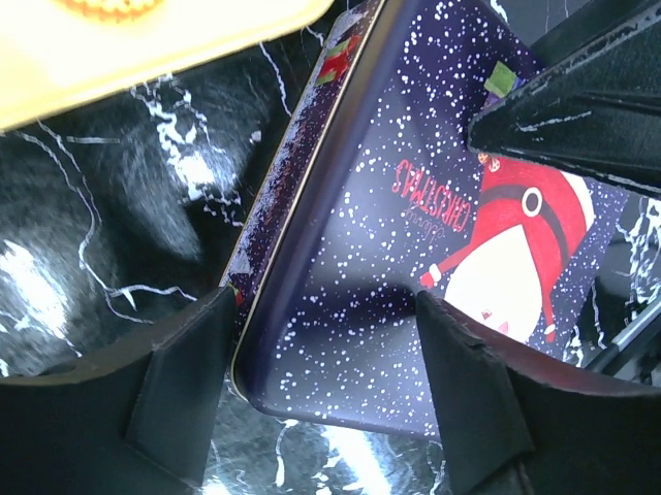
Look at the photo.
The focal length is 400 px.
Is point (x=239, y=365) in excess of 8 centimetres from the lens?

Yep

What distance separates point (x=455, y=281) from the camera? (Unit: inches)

6.4 inches

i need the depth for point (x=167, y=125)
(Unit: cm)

16.3 centimetres

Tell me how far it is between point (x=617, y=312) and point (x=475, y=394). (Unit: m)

0.335 metres

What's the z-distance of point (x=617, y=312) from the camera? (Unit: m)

0.350 metres

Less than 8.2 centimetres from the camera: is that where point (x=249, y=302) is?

Nope

